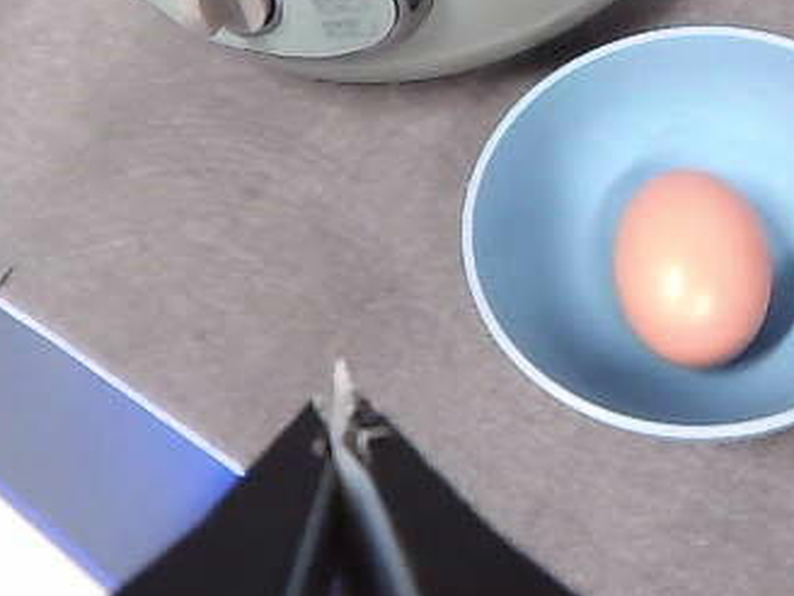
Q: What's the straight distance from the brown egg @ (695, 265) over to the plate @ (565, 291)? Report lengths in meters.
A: 0.044 metres
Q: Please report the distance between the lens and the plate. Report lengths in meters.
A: 0.334 metres
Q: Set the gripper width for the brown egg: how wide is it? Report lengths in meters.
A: 0.043 metres
